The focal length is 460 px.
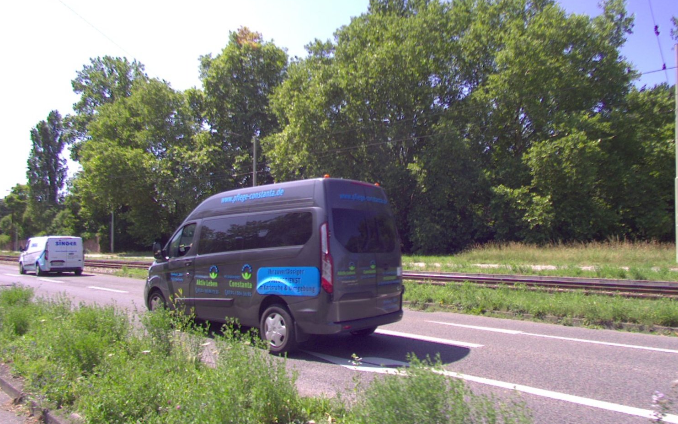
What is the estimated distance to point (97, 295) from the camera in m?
14.3

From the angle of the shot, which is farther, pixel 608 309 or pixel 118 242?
pixel 118 242

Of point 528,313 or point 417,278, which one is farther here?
point 528,313

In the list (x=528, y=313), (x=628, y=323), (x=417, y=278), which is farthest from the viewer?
(x=528, y=313)

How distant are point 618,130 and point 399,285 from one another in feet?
118

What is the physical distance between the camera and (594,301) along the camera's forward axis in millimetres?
9339

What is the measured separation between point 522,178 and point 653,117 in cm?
1039

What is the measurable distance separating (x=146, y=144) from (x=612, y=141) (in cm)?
4601

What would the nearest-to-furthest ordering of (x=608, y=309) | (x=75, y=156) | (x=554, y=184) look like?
(x=608, y=309), (x=554, y=184), (x=75, y=156)

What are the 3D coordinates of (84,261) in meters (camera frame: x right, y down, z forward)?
(-12.32, 2.36, 22.30)

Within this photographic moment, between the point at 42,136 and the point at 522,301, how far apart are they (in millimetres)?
87679

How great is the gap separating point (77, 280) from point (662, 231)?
36185 mm

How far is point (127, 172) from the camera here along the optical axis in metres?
47.9

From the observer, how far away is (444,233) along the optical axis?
18.5 ft

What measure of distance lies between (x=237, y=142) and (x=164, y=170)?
830cm

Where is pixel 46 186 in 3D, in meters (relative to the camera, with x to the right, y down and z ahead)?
(-48.74, -4.04, 77.27)

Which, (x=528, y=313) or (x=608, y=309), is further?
(x=528, y=313)

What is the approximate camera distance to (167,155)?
47.5 metres

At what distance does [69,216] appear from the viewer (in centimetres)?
6254

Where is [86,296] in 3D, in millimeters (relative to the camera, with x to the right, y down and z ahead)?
(-7580, 2479, 13763)

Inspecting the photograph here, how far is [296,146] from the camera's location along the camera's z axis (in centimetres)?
3515

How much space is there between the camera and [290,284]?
5792 mm

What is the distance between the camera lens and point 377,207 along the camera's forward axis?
17.1 feet
